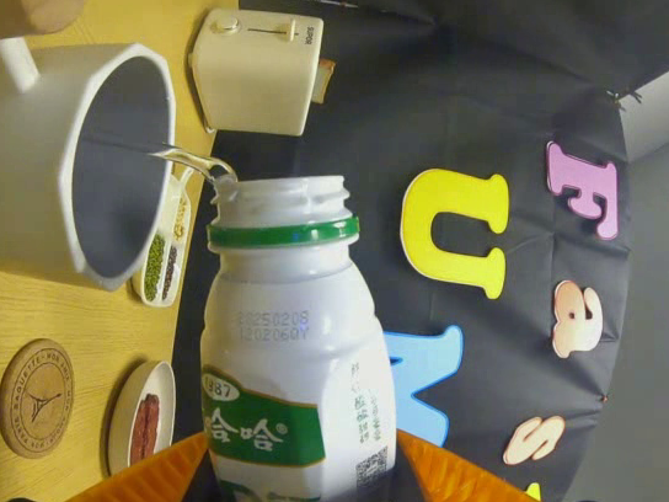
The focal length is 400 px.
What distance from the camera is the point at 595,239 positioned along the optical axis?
119.2 centimetres

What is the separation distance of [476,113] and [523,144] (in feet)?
0.640

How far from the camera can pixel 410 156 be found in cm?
107.3

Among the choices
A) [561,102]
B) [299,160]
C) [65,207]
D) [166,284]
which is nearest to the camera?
[65,207]

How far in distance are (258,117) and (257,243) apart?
65.5 cm

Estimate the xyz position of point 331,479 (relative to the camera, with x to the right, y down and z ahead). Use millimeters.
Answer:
(0, 69, 91)

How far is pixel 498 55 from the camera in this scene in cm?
123.0

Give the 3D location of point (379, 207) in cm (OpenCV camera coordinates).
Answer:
(11.5, -12.8, 102.0)

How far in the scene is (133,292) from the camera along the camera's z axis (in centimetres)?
46.3

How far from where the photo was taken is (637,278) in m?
1.285

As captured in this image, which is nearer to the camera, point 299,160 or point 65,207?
point 65,207

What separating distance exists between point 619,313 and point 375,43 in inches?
52.13

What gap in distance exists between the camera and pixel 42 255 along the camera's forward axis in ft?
0.282

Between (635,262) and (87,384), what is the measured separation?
5.780ft

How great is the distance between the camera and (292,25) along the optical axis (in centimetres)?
51.3

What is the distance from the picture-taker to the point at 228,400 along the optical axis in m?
0.089

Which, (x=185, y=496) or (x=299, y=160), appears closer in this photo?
(x=185, y=496)

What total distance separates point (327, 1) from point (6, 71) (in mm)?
1364

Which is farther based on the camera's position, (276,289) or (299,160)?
(299,160)

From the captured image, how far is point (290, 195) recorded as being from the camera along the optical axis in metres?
0.091

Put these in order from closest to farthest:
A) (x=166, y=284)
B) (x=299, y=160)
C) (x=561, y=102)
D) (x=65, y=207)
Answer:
(x=65, y=207) → (x=166, y=284) → (x=299, y=160) → (x=561, y=102)

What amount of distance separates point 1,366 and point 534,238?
1.251 meters

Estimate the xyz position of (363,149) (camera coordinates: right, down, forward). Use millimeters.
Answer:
(79, -311, 1045)
